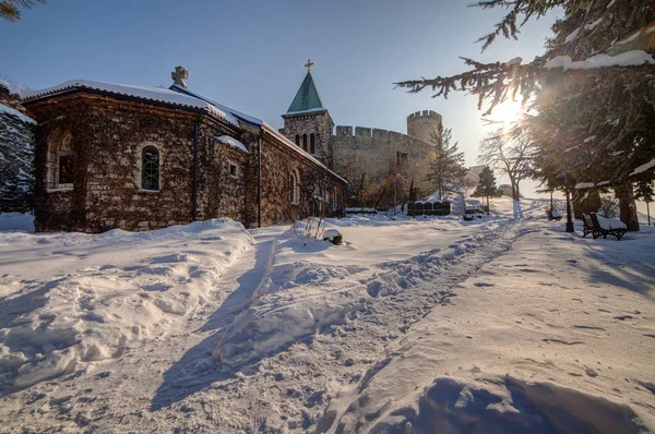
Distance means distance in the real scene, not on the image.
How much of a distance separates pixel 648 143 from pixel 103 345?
759 centimetres

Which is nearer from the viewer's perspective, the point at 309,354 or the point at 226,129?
the point at 309,354

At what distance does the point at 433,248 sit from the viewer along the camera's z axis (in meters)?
5.72

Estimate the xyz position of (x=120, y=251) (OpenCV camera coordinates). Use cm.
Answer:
(-393, 65, 488)

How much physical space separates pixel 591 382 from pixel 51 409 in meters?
3.07

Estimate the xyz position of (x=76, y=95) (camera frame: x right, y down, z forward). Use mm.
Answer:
(-7981, -3878, 8180)

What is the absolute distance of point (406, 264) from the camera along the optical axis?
4.30 metres

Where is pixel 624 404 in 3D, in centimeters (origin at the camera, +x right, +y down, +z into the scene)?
(124, 78, 107)

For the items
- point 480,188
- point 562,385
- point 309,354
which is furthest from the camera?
point 480,188

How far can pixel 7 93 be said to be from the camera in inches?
486

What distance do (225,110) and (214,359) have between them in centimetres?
1203

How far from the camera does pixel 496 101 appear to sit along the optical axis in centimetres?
340

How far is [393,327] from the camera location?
94.7 inches

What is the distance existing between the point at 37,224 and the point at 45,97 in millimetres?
4214

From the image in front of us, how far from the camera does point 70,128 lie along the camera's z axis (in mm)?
8531

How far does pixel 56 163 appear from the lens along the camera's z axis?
29.5 feet

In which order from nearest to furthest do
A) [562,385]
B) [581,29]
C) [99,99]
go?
[562,385]
[581,29]
[99,99]

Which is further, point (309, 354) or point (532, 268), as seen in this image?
point (532, 268)

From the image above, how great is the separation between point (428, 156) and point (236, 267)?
35757 millimetres

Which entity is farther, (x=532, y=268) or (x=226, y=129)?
(x=226, y=129)

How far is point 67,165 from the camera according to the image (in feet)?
29.6

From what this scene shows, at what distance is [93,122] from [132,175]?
1913 mm

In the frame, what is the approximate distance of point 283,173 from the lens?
44.3 feet
